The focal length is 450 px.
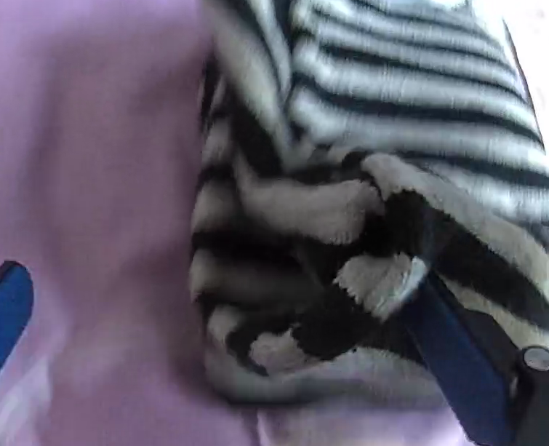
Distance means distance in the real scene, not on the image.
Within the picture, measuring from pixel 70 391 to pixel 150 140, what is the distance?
4.72 inches

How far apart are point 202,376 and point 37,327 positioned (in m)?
0.071

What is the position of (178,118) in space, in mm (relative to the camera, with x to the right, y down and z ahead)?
(-47, -51, 212)

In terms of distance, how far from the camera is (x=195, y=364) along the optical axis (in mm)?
179

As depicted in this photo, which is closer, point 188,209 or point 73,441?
point 73,441

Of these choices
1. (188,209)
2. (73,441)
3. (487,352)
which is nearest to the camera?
(487,352)

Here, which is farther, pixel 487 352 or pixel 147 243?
pixel 147 243

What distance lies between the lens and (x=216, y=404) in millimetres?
178

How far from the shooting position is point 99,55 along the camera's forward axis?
0.209 m

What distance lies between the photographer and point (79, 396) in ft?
0.518

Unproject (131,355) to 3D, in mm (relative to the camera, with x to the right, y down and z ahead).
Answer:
(-56, 56, 171)

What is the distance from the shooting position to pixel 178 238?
0.633 feet

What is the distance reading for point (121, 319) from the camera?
0.573 feet

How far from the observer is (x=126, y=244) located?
0.608 feet

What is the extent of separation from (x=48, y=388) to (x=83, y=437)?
0.96 inches

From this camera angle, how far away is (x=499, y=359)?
7.3 cm

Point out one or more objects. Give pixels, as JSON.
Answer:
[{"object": "black-and-white striped sweater", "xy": [366, 140]}]

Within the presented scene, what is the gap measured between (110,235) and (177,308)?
0.043m
